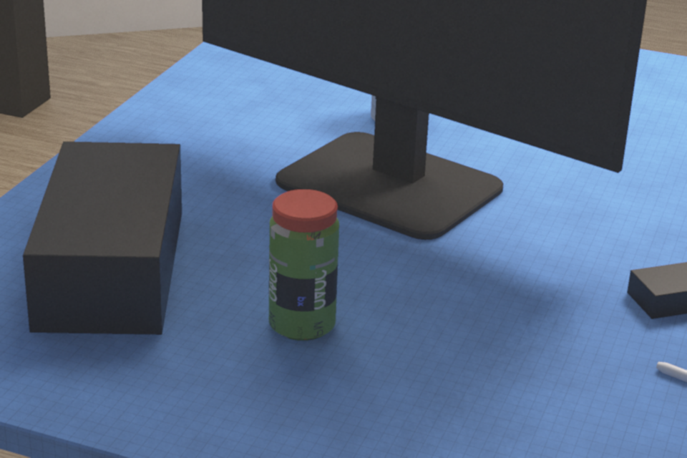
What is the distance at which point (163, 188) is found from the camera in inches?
53.93

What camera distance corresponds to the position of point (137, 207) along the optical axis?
1.335 m

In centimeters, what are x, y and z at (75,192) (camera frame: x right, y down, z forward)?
(-26.1, -3.6, 135.7)

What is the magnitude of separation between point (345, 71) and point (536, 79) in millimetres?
240

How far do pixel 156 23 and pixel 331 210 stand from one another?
9.278 feet

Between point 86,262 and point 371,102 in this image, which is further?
point 371,102

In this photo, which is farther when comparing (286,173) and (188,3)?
(188,3)

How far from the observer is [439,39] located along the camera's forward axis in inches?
57.13

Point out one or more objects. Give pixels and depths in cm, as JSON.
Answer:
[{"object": "monitor", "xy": [451, 73], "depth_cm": 145.9}, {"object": "jar", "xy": [303, 265], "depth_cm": 124.8}]

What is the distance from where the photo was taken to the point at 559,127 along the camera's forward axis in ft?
4.611

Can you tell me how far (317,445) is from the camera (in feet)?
3.802

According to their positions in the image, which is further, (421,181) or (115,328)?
(421,181)

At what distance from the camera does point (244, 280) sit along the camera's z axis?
1.384 meters

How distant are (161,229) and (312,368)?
0.637 ft

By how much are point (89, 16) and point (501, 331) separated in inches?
110.47

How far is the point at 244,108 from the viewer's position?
1.747m

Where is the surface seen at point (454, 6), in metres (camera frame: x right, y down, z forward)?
(0.114, -0.228, 1.424)

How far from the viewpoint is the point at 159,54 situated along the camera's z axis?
12.516ft
